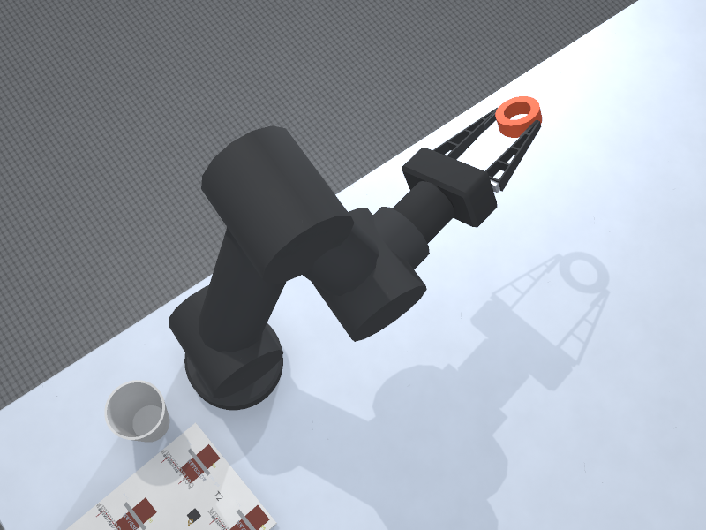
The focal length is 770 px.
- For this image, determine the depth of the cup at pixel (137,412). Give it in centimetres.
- ~102.3 centimetres
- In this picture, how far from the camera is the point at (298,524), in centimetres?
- ~98.4 centimetres
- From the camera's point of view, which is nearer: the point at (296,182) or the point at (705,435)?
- the point at (296,182)
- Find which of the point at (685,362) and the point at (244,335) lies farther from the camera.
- the point at (685,362)
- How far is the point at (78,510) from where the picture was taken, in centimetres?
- ~97.9 centimetres
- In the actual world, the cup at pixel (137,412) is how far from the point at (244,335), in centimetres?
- ~26.5 centimetres
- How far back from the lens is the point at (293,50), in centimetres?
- ~201.6 centimetres
